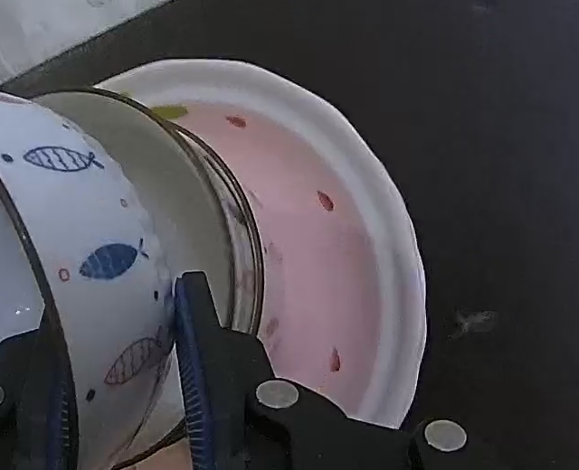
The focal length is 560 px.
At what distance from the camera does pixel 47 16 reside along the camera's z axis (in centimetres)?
30.1

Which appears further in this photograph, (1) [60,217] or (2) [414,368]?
(2) [414,368]

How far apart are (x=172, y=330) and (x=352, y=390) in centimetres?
10.1

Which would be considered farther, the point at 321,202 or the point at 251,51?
the point at 251,51

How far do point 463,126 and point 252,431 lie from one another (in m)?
0.172

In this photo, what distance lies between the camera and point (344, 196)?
197 millimetres

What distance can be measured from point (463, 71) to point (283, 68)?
82mm

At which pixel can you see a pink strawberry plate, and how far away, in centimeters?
(331, 235), 20.4 centimeters

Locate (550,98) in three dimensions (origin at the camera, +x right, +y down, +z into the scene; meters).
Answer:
(0.110, -0.049, 0.206)

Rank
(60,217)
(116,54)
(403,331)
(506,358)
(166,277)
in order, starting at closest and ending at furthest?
(60,217) → (166,277) → (403,331) → (506,358) → (116,54)

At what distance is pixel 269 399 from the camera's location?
0.084 metres

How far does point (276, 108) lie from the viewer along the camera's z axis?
0.659 feet

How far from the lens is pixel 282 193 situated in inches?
8.42

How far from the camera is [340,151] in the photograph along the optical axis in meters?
0.192

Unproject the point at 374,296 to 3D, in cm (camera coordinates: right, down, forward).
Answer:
(3.0, 2.1, 18.8)

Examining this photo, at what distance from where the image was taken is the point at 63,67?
291 millimetres

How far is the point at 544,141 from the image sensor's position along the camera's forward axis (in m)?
0.206
